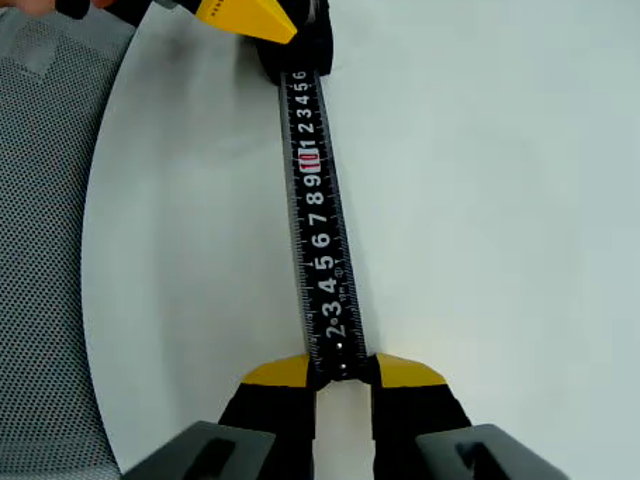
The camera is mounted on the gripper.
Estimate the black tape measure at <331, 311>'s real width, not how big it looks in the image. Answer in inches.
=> About 0.9 inches across.
